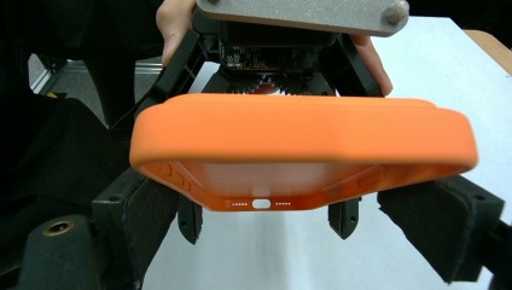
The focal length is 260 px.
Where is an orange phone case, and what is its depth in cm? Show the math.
Position in the image: (252, 152)
Edges: (131, 152), (476, 152)
Apparent size = 476 - 131 = 345 px
Actual size ≈ 6.4 cm
Distance = focal length * actual size / apparent size = 260 * 6.4 / 345 = 4.8 cm
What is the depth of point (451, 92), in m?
0.377
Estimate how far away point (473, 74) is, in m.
0.411
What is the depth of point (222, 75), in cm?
13.7
